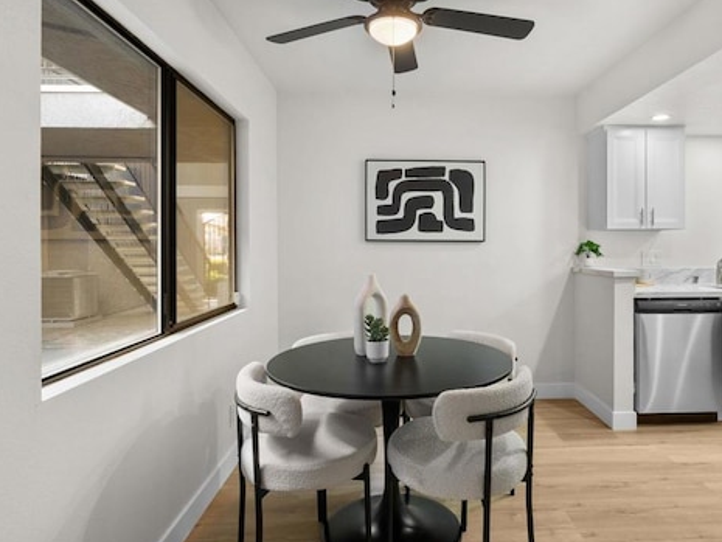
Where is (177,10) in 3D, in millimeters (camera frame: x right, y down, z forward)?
(-785, -1129, 2189)

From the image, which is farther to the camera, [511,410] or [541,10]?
[541,10]

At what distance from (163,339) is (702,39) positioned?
9.81ft

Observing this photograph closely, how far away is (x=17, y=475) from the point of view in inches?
52.4

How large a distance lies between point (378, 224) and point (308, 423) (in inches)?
87.8

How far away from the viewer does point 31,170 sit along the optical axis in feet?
4.49

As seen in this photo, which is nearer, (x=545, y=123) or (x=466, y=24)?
(x=466, y=24)

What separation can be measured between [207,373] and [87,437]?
1007 millimetres

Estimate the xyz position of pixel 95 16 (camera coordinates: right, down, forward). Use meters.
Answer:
(-0.92, -0.89, 1.79)

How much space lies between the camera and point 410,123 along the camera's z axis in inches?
162

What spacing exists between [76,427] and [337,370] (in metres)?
0.92

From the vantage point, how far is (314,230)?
418 cm

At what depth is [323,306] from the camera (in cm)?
421

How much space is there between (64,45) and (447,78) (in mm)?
2658

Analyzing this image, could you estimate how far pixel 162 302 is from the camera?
2346 millimetres

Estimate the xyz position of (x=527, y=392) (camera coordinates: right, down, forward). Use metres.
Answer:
(0.62, 0.45, 1.83)

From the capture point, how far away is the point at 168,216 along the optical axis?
241 centimetres

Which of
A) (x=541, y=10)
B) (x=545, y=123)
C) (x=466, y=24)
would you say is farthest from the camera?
(x=545, y=123)

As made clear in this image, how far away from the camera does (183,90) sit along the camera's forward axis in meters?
2.55

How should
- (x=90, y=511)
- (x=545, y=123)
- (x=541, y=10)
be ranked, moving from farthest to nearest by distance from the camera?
(x=545, y=123), (x=541, y=10), (x=90, y=511)

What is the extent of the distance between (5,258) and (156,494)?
121 centimetres

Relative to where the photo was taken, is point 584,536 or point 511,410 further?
point 584,536

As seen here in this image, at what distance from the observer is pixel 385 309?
7.68 feet
